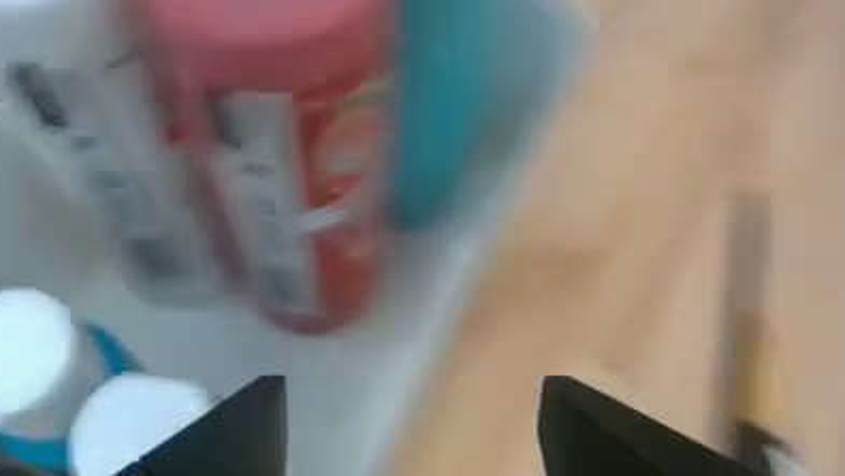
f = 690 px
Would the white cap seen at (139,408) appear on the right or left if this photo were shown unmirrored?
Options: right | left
left
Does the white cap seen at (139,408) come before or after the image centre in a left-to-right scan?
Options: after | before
before
